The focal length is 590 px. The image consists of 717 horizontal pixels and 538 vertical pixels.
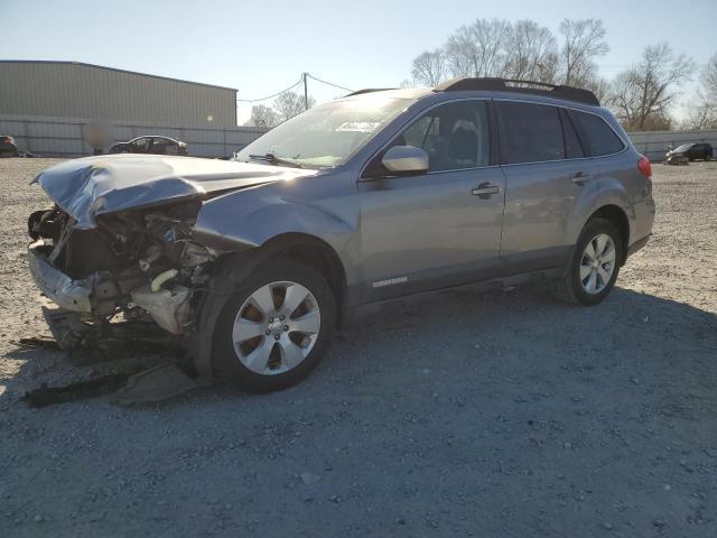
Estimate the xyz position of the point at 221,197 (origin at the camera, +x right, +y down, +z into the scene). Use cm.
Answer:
(-76, -40, 326)

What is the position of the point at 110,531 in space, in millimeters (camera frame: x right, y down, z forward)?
(-985, 1043, 2324)

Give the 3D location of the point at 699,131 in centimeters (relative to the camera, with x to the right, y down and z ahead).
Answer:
(2707, -1089, 4647)

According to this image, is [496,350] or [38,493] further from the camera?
[496,350]

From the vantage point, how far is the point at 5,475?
2.67 metres

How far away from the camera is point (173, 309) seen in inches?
125

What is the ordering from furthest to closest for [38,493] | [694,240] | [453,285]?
[694,240] → [453,285] → [38,493]

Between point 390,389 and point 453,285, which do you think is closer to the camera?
point 390,389

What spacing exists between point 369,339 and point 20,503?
2631 millimetres

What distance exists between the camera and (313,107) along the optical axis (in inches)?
197

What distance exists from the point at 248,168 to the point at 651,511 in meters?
2.88

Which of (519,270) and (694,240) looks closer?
(519,270)

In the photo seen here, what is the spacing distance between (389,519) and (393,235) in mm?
1944

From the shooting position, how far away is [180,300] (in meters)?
3.20

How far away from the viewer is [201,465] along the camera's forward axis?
9.24ft

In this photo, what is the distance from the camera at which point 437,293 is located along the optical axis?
430 centimetres

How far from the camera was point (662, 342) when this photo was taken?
4.64 meters

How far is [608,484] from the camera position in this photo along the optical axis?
107 inches

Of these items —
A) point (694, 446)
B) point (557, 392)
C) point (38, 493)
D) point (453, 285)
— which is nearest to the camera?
point (38, 493)

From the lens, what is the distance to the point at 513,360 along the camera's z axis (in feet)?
13.9

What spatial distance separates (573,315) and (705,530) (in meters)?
2.95

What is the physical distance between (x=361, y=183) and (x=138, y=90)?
51.5 metres

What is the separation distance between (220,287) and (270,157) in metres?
1.40
